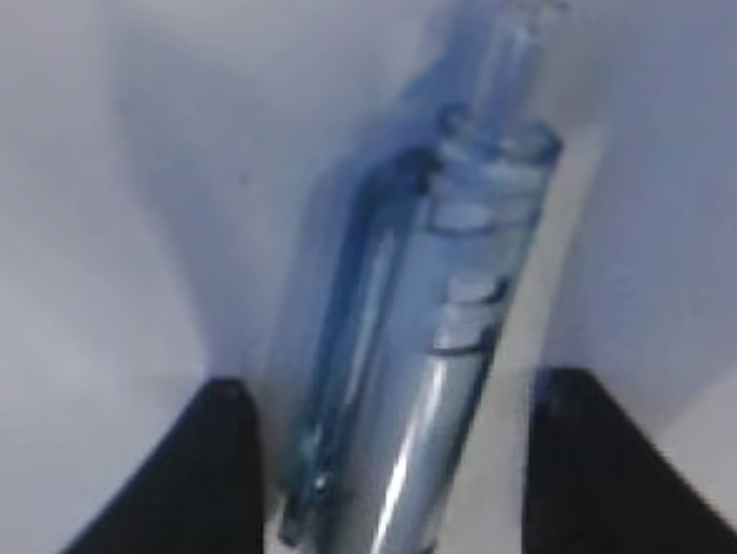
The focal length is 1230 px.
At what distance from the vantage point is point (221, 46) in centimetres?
10.4

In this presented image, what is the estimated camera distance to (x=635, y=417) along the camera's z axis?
0.119 meters

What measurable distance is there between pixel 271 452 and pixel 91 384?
19 millimetres

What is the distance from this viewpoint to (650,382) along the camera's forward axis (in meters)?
0.117

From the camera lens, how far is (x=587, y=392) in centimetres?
11.2

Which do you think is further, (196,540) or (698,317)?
(698,317)

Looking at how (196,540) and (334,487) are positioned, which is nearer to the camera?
(196,540)

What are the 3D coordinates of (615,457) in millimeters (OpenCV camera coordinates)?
(20, 14, 100)

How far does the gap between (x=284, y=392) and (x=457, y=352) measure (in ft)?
0.073

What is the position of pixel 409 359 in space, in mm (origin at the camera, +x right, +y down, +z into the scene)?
(4, 7, 106)

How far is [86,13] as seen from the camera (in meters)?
0.103

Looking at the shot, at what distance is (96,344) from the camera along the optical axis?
120 millimetres

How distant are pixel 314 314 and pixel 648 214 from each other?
0.032 metres

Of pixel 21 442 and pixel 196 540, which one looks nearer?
pixel 196 540

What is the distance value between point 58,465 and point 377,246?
0.146ft

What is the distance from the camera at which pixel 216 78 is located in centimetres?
10.5

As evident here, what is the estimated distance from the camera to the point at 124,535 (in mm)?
91

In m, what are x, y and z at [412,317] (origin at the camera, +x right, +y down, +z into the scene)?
(0.004, 0.003, 0.104)

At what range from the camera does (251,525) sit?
0.112 metres

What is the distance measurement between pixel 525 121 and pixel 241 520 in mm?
41

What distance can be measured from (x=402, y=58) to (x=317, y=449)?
37 millimetres
